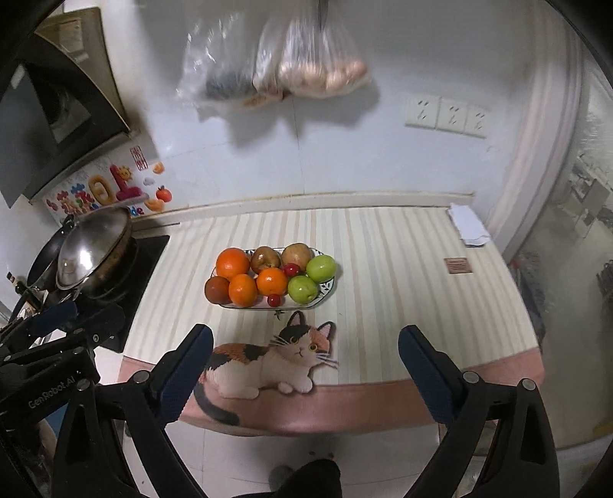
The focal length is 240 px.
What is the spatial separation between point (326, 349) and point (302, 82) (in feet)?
1.648

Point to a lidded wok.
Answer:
(93,249)

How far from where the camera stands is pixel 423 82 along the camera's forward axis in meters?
0.378

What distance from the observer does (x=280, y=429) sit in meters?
0.328

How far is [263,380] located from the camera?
385 mm

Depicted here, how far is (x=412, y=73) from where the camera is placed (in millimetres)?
365

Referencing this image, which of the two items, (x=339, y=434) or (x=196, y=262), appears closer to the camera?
(x=339, y=434)

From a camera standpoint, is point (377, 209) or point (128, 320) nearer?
point (128, 320)

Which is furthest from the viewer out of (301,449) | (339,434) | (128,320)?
(301,449)

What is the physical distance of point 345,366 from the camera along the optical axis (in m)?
0.390

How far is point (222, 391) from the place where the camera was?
0.371 m

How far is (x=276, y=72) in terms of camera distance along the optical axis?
324mm

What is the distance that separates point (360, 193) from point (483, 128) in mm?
427

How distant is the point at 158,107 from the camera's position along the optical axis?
423 mm

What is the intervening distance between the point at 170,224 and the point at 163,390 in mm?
787

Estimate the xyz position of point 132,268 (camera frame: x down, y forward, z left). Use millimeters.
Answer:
(24, 594, 531)

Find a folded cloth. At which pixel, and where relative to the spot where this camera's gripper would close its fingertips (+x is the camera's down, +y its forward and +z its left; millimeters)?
(469,225), offset (-135, 420, -470)

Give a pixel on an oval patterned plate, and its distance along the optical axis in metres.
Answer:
[330,287], 0.471 metres

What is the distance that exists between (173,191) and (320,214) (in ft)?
1.515

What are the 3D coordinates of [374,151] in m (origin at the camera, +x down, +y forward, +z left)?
(-0.278, 0.544, -0.179)
